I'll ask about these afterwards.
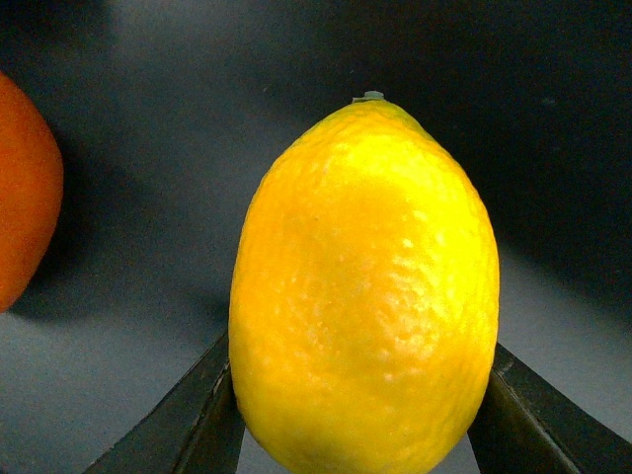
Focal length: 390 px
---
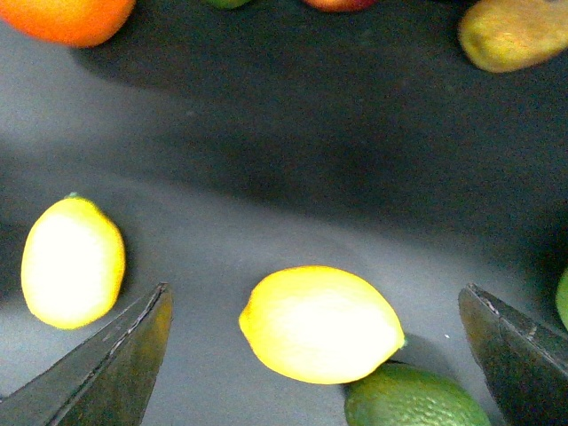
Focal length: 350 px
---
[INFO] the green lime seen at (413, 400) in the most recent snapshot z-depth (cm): 19.2
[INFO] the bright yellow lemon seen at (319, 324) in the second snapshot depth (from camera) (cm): 18.6
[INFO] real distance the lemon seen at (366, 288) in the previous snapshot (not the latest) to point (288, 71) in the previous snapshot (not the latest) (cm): 11.5
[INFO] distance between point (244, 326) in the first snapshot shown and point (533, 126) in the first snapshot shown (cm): 13.3
